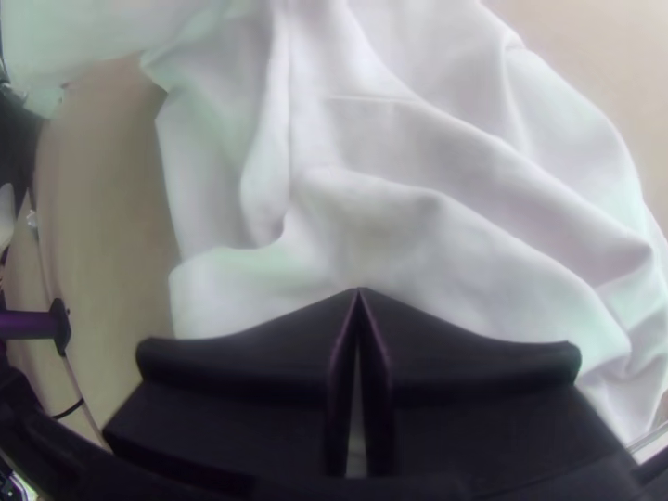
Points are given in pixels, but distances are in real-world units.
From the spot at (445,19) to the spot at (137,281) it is 262 mm.
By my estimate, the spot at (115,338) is 201 mm from the camera.
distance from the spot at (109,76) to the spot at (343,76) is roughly 283 mm
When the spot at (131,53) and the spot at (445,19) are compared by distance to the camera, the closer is the spot at (445,19).
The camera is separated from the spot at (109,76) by 244 mm.
